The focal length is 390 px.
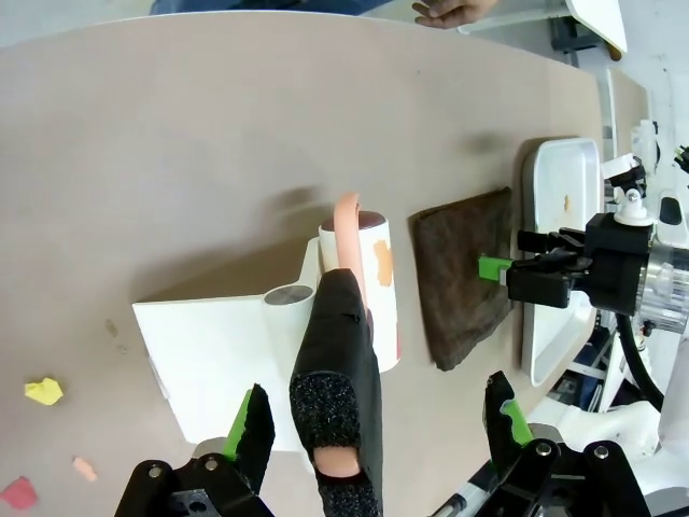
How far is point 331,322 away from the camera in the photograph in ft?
0.45

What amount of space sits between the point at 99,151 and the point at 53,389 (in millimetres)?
139

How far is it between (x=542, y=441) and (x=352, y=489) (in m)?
0.07

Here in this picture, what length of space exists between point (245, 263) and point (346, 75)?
15.5cm

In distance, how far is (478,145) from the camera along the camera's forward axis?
383 mm

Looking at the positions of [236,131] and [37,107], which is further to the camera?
[236,131]

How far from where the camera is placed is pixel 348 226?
0.21 meters

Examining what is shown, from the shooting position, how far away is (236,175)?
0.760 feet

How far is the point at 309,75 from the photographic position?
0.25m

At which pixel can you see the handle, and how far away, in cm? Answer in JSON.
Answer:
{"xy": [347, 235], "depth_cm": 20.7}

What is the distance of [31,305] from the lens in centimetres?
16.4

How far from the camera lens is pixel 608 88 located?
1.30m

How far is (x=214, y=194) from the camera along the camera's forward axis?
0.23 meters

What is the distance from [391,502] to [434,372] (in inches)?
6.69

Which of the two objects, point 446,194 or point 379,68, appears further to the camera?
point 446,194

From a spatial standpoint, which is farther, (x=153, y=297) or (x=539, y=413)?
(x=539, y=413)

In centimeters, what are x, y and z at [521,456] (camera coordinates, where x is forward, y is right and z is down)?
(8.6, 4.6, 5.0)

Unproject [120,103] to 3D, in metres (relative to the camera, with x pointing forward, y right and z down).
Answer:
(0.178, -0.124, -0.088)
